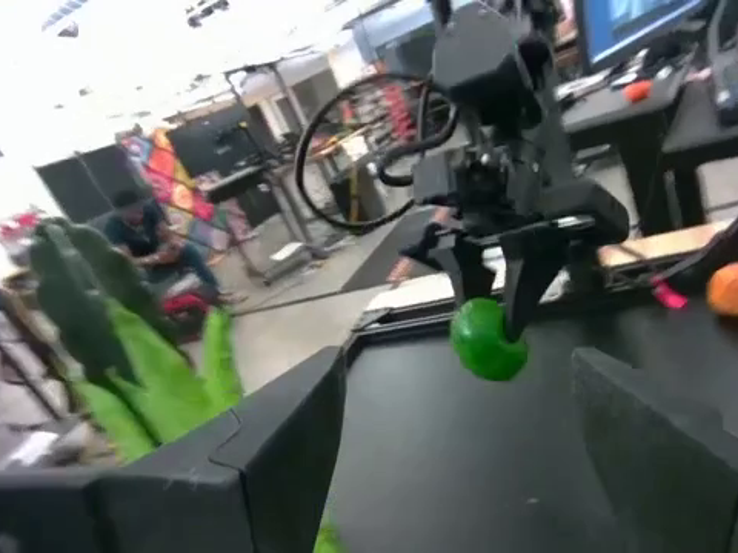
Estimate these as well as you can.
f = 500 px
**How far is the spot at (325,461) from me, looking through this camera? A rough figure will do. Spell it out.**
Nine centimetres.

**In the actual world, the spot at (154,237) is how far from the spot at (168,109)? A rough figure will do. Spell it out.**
One hundred thirty-three centimetres.

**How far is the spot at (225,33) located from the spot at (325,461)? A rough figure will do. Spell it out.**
Five hundred twenty-four centimetres.

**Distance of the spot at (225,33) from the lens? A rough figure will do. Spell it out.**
Four hundred sixty-five centimetres.

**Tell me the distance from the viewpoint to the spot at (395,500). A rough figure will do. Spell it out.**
Forty-eight centimetres.

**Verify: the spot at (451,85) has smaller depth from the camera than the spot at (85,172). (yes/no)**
Yes.

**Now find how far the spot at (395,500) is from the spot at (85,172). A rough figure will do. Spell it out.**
Four hundred twelve centimetres.

